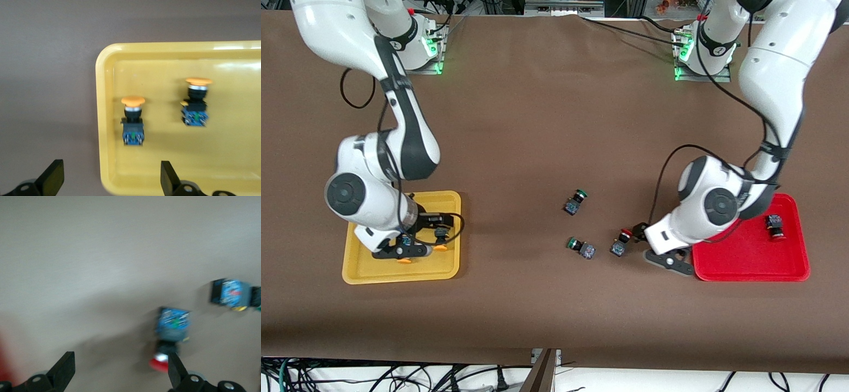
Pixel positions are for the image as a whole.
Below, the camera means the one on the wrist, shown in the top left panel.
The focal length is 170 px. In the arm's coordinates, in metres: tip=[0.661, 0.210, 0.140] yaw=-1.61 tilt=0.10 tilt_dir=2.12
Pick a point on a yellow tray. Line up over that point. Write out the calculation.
Yellow tray: pixel (226, 142)
Spot straight below the gripper: (123, 127)
Error right in the picture ≈ 0.187 m
Error up in the picture ≈ -0.035 m
Picture right, in the arm's axes = (cos(yaw), sin(yaw)) = (cos(-1.61), sin(-1.61)) = (-0.039, -0.999)
Picture up, in the arm's axes = (-sin(yaw), cos(yaw)) = (0.999, -0.039)
Move = error right * picture right + error up * picture up = 0.187 * (-0.039, -0.999) + (-0.035) * (0.999, -0.039) = (-0.042, -0.185) m
Goal = tip + move = (0.661, 0.210) + (-0.042, -0.185) = (0.619, 0.025) m
Distance to move = sqrt((-0.042)^2 + (-0.185)^2) = 0.190 m
Lined up already (within 0.02 m)? 0.190 >= 0.02, so no
